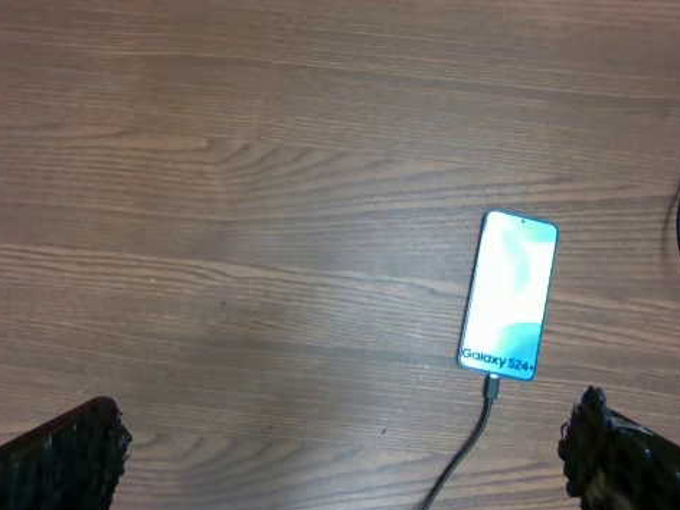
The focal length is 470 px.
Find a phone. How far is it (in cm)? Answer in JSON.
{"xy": [515, 264], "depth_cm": 45.7}
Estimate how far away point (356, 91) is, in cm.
48.2
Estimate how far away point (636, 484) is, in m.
0.077
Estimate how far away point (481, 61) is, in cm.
49.6
